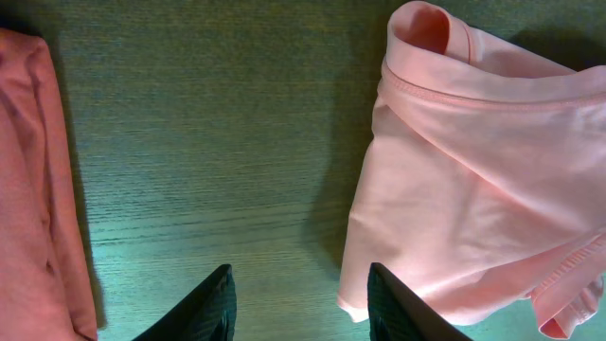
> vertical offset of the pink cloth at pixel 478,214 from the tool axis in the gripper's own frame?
Move the gripper 1.0 inches down.
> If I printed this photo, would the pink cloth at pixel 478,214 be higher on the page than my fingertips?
Yes.
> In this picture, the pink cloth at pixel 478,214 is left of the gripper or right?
From what I can see, right.
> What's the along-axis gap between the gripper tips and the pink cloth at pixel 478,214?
The pink cloth at pixel 478,214: 2.9 inches.
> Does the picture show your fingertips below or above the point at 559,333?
The fingertips appear above the point at 559,333 in the picture.
